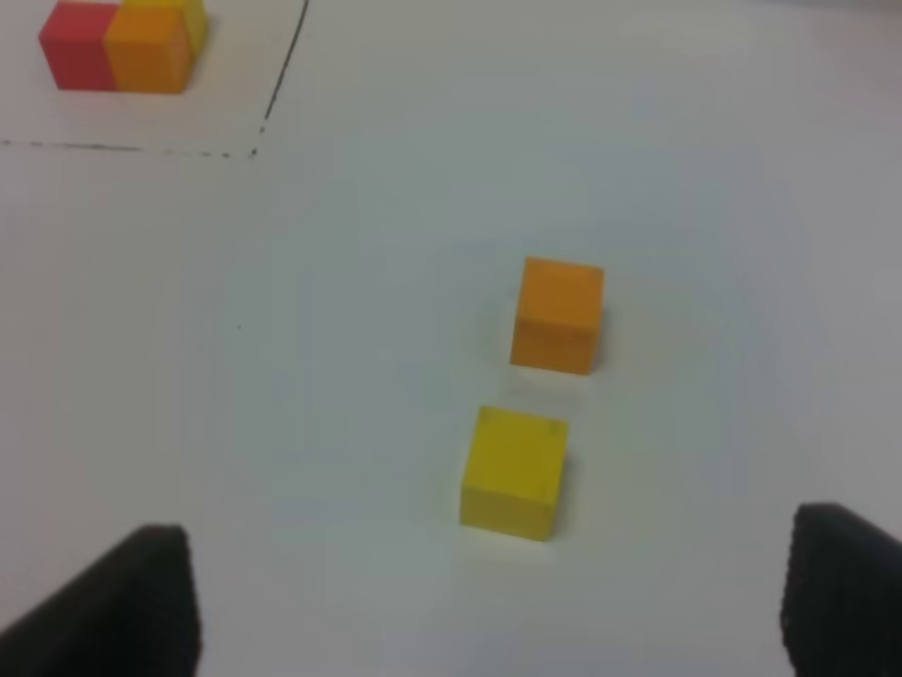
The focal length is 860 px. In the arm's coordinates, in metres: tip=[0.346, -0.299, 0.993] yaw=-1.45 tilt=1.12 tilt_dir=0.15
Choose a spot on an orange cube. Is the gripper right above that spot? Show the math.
Orange cube: at (560, 313)
Where the gripper would land: below the image
Error right in the image ≈ 0.049 m
Error up in the image ≈ 0.225 m
Image right, in the arm's axes = (cos(yaw), sin(yaw)) = (cos(-1.45), sin(-1.45)) = (0.121, -0.993)
Image up, in the arm's axes = (-sin(yaw), cos(yaw)) = (0.993, 0.121)
Move = error right * image right + error up * image up = 0.049 * (0.121, -0.993) + 0.225 * (0.993, 0.121) = (0.229, -0.021) m
New position = tip + move = (0.346, -0.299) + (0.229, -0.021) = (0.575, -0.320) m
Length of the move = sqrt(0.229^2 + (-0.021)^2) = 0.230 m
Lined up (within 0.02 m)? 0.230 >= 0.02, so no
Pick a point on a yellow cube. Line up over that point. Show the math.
Yellow cube: at (513, 471)
Where the gripper would land: below the image
Error right in the image ≈ 0.022 m
Error up in the image ≈ 0.139 m
Image right, in the arm's axes = (cos(yaw), sin(yaw)) = (cos(-1.45), sin(-1.45)) = (0.121, -0.993)
Image up, in the arm's axes = (-sin(yaw), cos(yaw)) = (0.993, 0.121)
Move = error right * image right + error up * image up = 0.022 * (0.121, -0.993) + 0.139 * (0.993, 0.121) = (0.141, -0.005) m
New position = tip + move = (0.346, -0.299) + (0.141, -0.005) = (0.487, -0.304) m
Length of the move = sqrt(0.141^2 + (-0.005)^2) = 0.141 m
Already lined up (within 0.02 m)? 0.141 >= 0.02, so no
